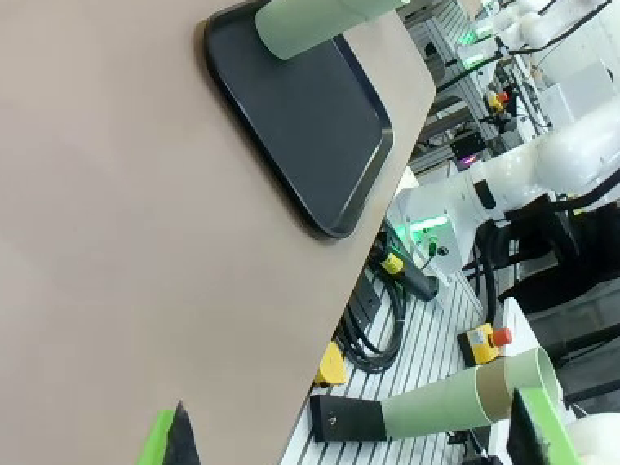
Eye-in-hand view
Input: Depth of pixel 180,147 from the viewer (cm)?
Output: 46.1
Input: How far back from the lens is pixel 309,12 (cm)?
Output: 58.3
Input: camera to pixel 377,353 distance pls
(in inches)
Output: 34.6
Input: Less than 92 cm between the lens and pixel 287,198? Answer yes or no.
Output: yes
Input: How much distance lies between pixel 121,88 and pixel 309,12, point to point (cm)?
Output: 24.4
